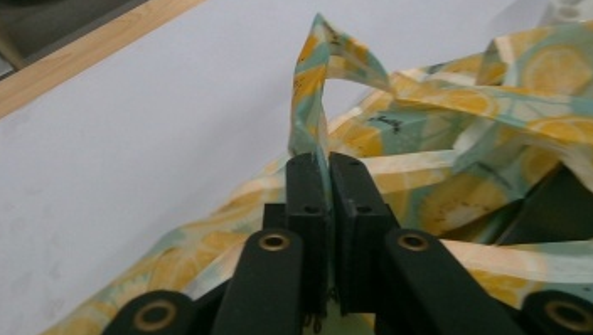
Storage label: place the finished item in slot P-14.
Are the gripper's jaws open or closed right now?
Closed
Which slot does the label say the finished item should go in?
P-14
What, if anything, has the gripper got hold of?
A strip of patterned material
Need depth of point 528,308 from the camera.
about 2.3 inches
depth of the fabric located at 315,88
about 4.5 inches
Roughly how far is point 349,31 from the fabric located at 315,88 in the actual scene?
about 8.2 inches
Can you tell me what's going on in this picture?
A black gripper is pinching part of a yellow and blue-green fruit-patterned piece of material lying on a white surface with a wooden edge.
